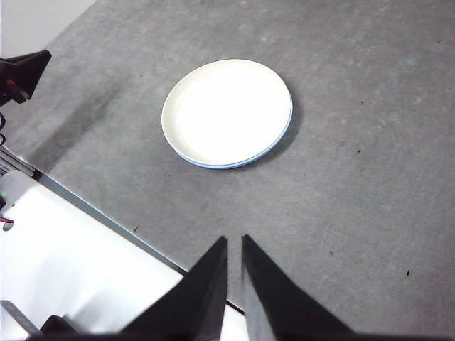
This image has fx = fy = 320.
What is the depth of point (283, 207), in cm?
42.3
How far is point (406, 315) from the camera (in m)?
0.333
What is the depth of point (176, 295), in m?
0.081
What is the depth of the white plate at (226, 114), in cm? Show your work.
Physical span ≈ 19.8 cm
Edge pixels: (169, 142), (284, 85)
Span in pixels = √((284 - 169)² + (142 - 85)²) = 128 px
Distance = focal length · physical span / span in pixels = 320 · 19.8 / 128 = 49.5 cm
